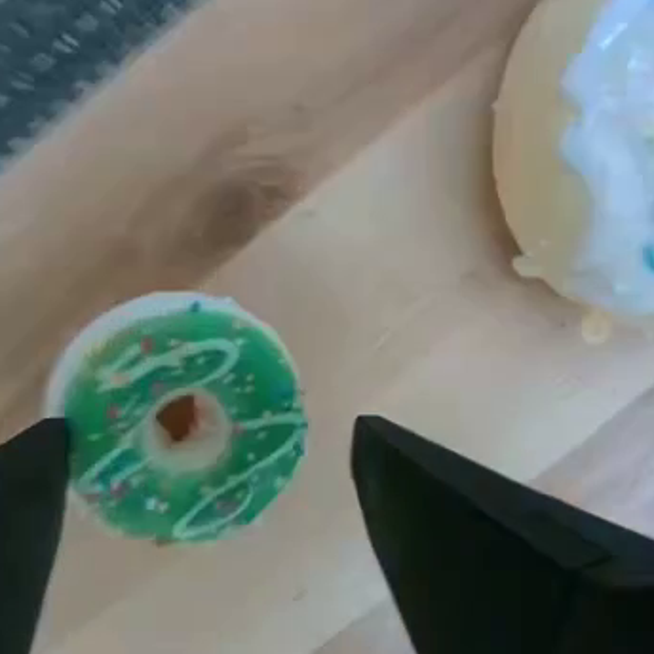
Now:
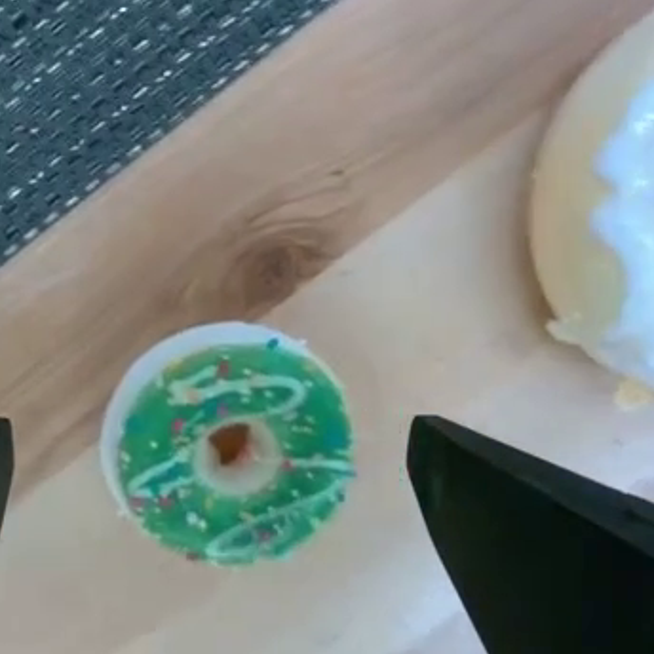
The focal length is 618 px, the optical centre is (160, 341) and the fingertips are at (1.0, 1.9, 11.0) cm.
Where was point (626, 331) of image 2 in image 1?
[592, 259]
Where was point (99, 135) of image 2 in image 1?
[48, 72]
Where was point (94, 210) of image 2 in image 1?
[41, 150]
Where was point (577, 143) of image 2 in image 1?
[539, 66]
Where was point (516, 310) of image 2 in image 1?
[479, 249]
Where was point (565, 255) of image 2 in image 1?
[530, 186]
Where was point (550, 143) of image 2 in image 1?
[510, 72]
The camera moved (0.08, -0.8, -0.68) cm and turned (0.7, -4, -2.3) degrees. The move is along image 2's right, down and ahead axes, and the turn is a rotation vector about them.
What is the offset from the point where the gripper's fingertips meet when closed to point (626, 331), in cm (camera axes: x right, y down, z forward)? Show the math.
In image 1: (592, 259)
Lens distortion: small
Without the rotation = (592, 259) rotated by (-0.7, 4, 2.3) degrees = (662, 282)
Disparity in y = 282 - 331 = -49 px
Pixels from centre = 282 - 341 = -59 px
Depth = (focal length · move down - pixels from centre · move ahead) / disparity = (618 · (-0.8) - (-59) · (-0.68)) / (-49) = (-494.4 - 40.12) / (-49) = -534.52 / (-49) = 10.9 cm
Right of the camera = (x - centre x) · depth / focal length = (626 - 160) · 10.9 / 618 = 8.2 cm
Down from the camera = (y - centre y) · depth / focal length = (331 - 341) · 10.9 / 618 = -0.2 cm
Offset = (right, down, depth) - fingertips = (8.2, -0.2, 10.9) - (1.0, 1.9, 11.0) = (7.2, -2.1, -0.1) cm
If I closed now, would that point be between the fingertips? no
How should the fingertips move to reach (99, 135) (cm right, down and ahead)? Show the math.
In image 1: (48, 72)
Lens distortion: small
Without the rotation = (48, 72) rotated by (-0.7, 4, 2.3) degrees = (103, 80)
Disparity in y = 80 - 135 = -55 px
Pixels from centre = 80 - 341 = -261 px
Depth = (focal length · move down - pixels from centre · move ahead) / disparity = (618 · (-0.8) - (-261) · (-0.68)) / (-55) = (-494.4 - 177.48) / (-55) = -671.88 / (-55) = 12.2 cm
Right of the camera = (x - centre x) · depth / focal length = (99 - 160) · 12.2 / 618 = -1.2 cm
Down from the camera = (y - centre y) · depth / focal length = (135 - 341) · 12.2 / 618 = -4.1 cm
Offset = (right, down, depth) - fingertips = (-1.2, -4.1, 12.2) - (1.0, 1.9, 11.0) = (-2.2, -6.0, 1.2) cm
If I closed now, would that point be between the fingertips? no
